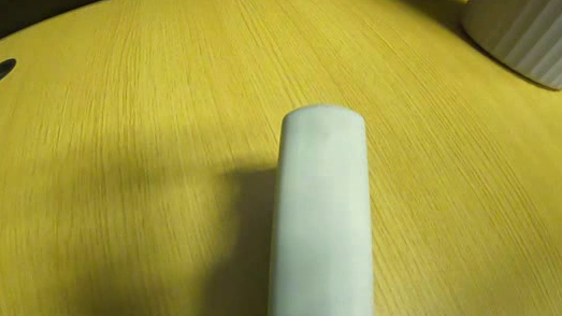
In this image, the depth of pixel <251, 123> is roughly 20.7cm.
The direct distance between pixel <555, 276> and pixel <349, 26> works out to 28.6cm.
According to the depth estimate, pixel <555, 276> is 15.6cm from the camera.
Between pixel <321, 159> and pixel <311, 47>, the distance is 17.8cm.
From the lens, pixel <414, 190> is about 18.7cm away.
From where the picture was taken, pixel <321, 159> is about 12.1cm away.
